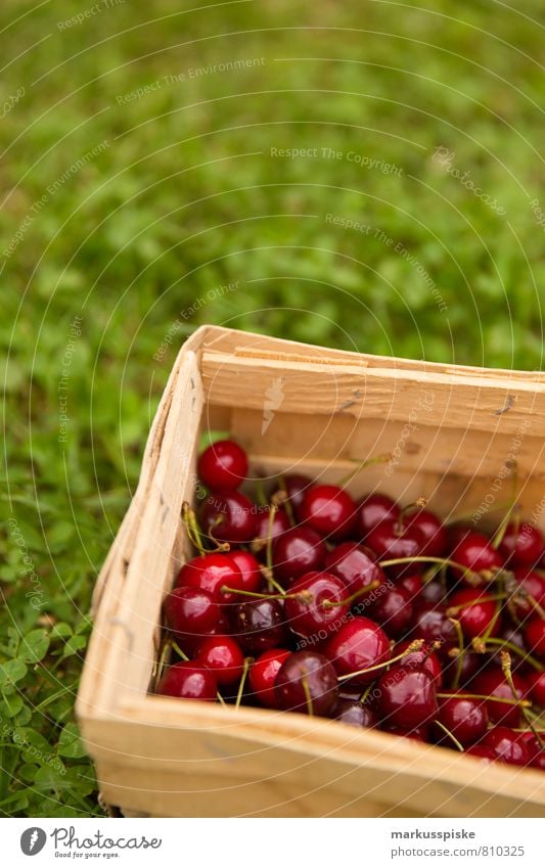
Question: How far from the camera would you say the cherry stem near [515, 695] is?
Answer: I'd estimate 41.4 cm.

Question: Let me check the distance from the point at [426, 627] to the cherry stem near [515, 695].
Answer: My estimate is 4.0 cm.

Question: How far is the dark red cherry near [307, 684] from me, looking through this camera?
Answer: About 38.0 cm.

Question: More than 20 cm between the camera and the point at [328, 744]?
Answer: yes

